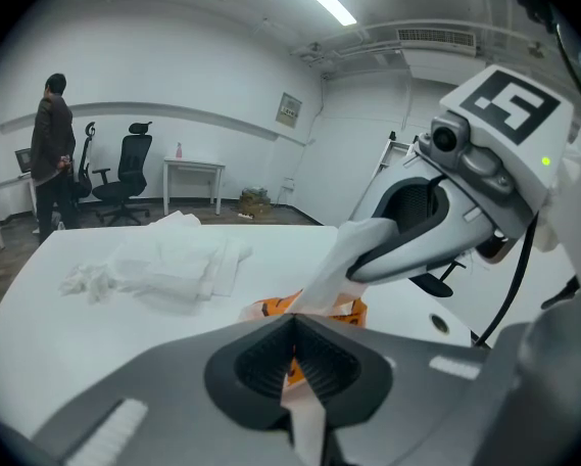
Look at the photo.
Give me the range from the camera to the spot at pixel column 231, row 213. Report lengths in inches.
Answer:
Roughly 84.4 inches
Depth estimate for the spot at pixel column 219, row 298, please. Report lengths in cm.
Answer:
Roughly 18.4 centimetres
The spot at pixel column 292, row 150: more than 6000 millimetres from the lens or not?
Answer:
No
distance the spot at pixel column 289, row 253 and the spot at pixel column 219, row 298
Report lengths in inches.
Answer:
Roughly 7.0 inches
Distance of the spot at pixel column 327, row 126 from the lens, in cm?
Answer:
Roughly 231.0 centimetres
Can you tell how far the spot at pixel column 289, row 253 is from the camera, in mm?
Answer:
Roughly 329 millimetres
